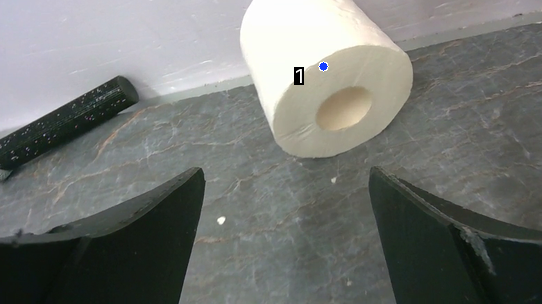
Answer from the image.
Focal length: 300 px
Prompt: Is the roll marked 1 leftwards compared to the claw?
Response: No

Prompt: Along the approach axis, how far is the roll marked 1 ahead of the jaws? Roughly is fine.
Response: 57 millimeters

